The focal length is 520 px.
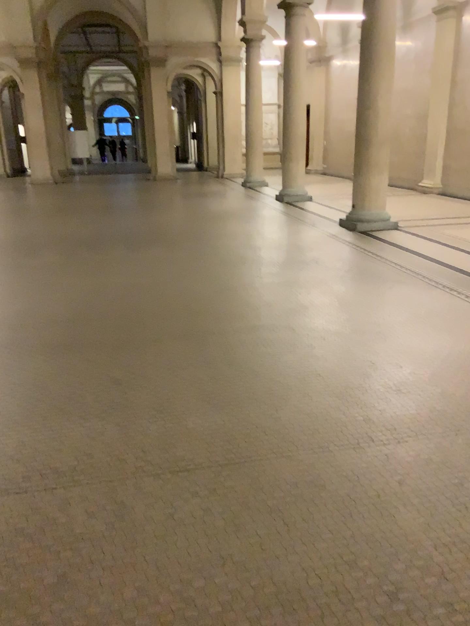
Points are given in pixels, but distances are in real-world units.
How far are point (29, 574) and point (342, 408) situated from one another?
1753 millimetres

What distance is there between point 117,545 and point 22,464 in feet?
2.52

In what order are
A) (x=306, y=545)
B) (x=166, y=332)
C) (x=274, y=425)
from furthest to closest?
1. (x=166, y=332)
2. (x=274, y=425)
3. (x=306, y=545)

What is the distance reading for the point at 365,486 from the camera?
2.27 m

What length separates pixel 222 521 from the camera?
2084 mm

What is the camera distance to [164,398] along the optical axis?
121 inches

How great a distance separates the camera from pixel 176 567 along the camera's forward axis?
73.3 inches

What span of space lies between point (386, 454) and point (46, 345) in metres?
2.61

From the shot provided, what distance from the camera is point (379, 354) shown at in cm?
362

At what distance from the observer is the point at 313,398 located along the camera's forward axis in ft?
9.94

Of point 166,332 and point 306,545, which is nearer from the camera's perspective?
point 306,545

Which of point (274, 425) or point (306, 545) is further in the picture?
point (274, 425)

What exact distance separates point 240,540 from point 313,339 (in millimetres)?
2093

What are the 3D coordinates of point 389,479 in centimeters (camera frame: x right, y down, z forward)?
(69, 77, 231)

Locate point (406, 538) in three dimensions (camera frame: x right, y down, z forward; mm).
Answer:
(654, 881, 1972)

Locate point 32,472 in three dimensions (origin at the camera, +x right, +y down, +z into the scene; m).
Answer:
(-0.94, 0.77, 2.41)

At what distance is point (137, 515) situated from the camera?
2.11m

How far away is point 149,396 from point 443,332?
2.32m

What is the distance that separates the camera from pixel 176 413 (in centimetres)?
291

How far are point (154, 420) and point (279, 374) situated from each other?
0.91m

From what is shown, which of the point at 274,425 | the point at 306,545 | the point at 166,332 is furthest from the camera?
the point at 166,332

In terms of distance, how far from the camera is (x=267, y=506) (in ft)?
7.09
